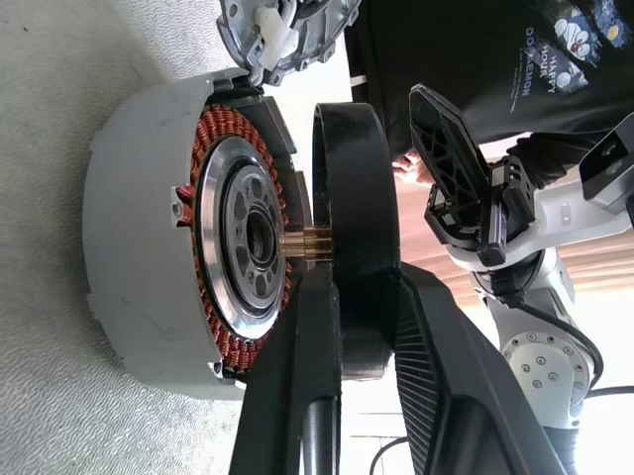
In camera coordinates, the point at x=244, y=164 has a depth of 0.136 metres.
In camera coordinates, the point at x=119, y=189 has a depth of 0.096 metres.
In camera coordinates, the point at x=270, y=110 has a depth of 0.156 metres.
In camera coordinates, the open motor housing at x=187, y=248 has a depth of 0.092 metres.
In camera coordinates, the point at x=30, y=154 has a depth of 0.089 metres.
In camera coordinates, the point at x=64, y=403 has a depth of 0.093 metres.
